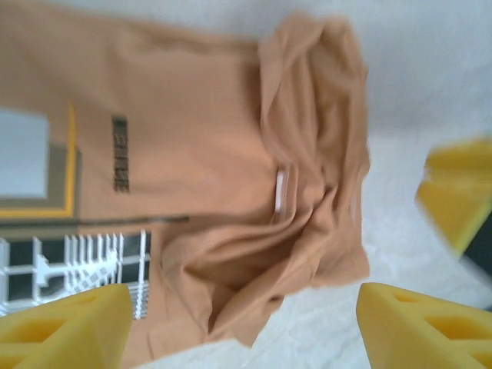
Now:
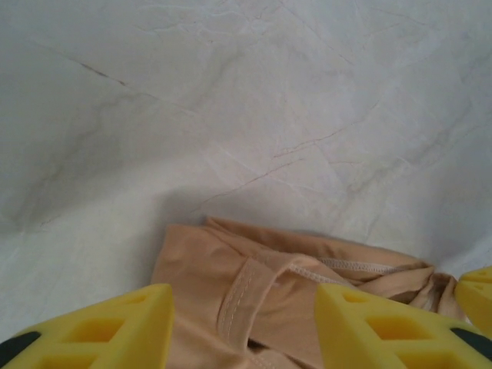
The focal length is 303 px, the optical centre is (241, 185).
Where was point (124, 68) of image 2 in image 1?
out of view
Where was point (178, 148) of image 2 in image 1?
out of view
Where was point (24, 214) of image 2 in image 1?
out of view
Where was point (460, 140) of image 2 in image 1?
out of view
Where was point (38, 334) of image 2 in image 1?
on the gripper
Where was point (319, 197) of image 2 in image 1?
out of view
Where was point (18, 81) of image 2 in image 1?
out of view
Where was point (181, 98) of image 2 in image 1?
out of view
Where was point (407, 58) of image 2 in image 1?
out of view
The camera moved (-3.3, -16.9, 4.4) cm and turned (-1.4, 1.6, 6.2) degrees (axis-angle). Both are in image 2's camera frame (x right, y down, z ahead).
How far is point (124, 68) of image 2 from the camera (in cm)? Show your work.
Match in image 1: out of view, so can't triangulate
Depth: about 12.7 cm
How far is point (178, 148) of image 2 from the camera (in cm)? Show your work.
Match in image 1: out of view, so can't triangulate
Depth: about 13.9 cm
